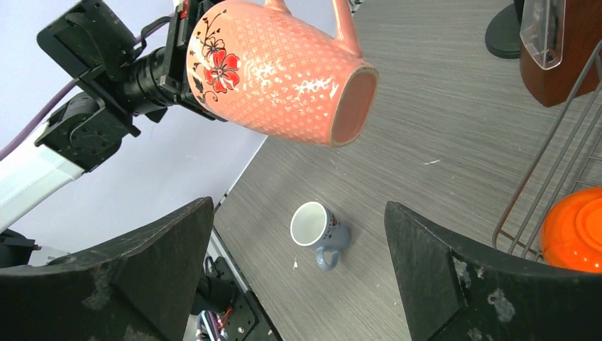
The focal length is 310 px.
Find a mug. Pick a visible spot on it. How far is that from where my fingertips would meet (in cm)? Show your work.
Where the fingertips would meet: pixel (296, 206), depth ≈ 14.9 cm
Mug: pixel (285, 79), depth ≈ 16.3 cm
Ahead = object depth - fingertip depth = 16.3 - 14.9 = 1.4 cm
Right of the fingertips ≈ -0.6 cm
Down from the fingertips ≈ -6.6 cm
Distance = sqrt(ahead^2 + right^2 + down^2) = sqrt(1.4^2 + (-0.6)^2 + (-6.6)^2) = 6.8 cm
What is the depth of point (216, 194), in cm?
88.0
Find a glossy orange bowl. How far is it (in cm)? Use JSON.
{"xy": [571, 227], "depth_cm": 27.7}
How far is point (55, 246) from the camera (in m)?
0.704
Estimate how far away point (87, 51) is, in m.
0.278
